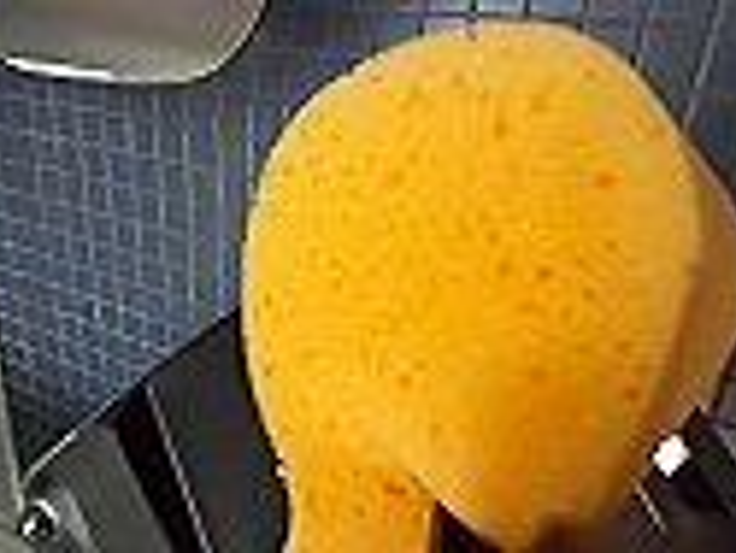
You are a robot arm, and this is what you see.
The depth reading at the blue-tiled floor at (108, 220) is 32 inches.
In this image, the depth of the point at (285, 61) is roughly 24 inches.
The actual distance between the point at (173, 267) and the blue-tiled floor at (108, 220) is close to 5 inches.
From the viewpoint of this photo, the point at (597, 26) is 18 inches away.
